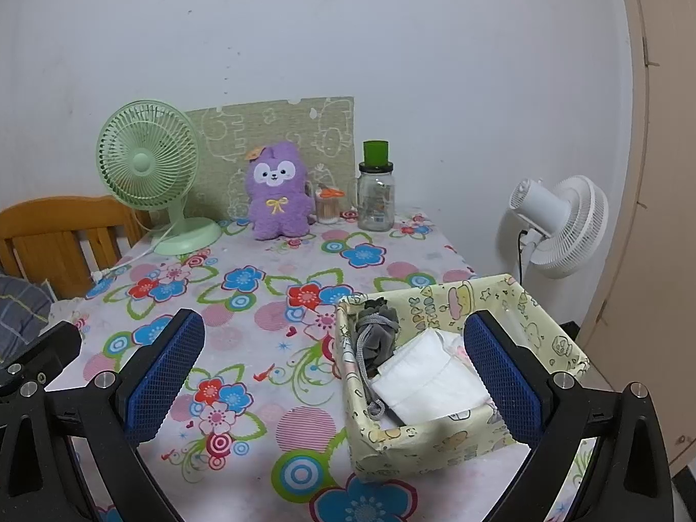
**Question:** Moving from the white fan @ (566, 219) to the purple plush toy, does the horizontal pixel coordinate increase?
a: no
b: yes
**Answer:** a: no

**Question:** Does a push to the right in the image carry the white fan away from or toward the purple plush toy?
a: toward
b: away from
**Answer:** b: away from

